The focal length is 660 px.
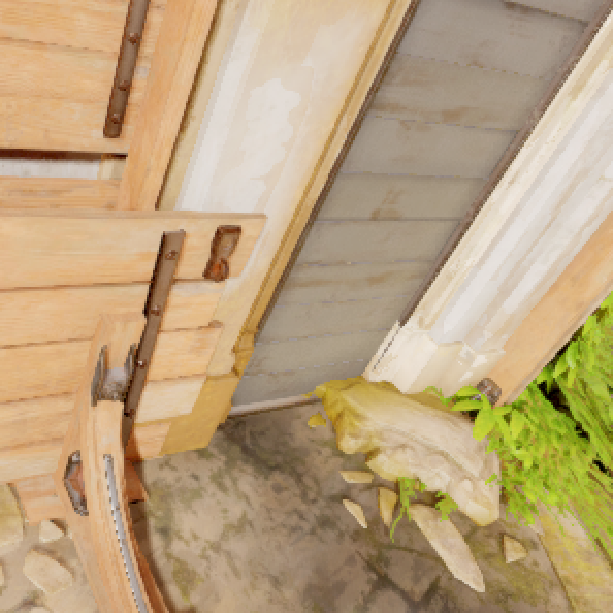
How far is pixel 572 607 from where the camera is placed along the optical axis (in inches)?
160

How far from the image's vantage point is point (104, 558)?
2786mm

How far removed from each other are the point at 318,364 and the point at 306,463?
0.65 m

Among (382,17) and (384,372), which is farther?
(384,372)

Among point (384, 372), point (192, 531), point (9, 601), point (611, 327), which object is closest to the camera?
point (9, 601)

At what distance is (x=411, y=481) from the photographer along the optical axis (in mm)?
4241

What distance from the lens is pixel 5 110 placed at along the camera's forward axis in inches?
82.5

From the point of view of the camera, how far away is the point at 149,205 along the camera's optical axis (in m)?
2.49

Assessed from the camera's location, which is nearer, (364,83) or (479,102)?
(364,83)

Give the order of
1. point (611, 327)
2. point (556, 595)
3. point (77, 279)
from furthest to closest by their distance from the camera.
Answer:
point (611, 327) > point (556, 595) > point (77, 279)

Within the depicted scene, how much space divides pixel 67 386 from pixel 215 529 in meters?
1.18

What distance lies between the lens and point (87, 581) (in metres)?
2.85

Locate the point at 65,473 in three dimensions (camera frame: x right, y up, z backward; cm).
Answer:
(-122, -84, -310)

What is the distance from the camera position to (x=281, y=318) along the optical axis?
3.79 m

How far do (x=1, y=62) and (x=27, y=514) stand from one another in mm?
2052

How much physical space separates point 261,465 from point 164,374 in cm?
107

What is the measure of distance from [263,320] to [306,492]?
1067 mm

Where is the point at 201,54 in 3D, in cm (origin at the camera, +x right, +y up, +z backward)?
(-37, 83, -221)

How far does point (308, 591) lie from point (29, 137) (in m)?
2.54

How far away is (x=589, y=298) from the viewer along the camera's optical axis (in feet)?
14.6

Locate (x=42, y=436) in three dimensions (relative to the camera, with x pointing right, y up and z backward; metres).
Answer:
(-1.26, -0.62, -2.92)

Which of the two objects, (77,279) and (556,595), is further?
(556,595)

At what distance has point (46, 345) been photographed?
256cm
